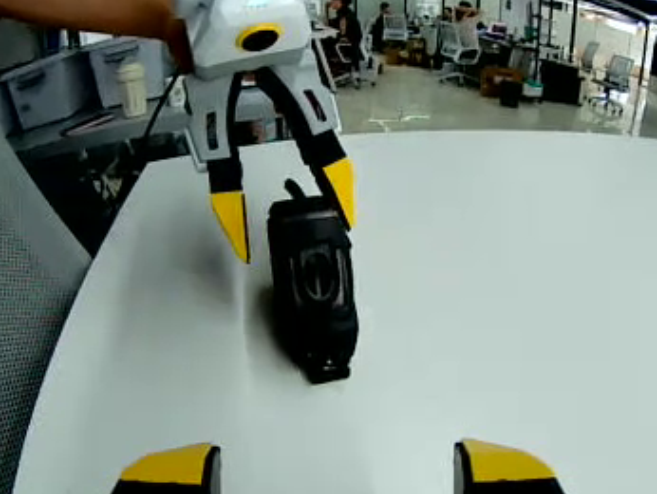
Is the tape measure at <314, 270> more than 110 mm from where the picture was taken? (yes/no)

Yes

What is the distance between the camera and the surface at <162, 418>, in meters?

Approximately 0.206 m

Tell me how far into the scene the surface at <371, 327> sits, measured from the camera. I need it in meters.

Approximately 0.266 m

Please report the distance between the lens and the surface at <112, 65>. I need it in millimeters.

Approximately 1065 mm

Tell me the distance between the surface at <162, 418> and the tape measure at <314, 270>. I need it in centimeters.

Approximately 12.6 cm

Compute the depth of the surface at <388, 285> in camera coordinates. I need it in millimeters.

Approximately 303 mm

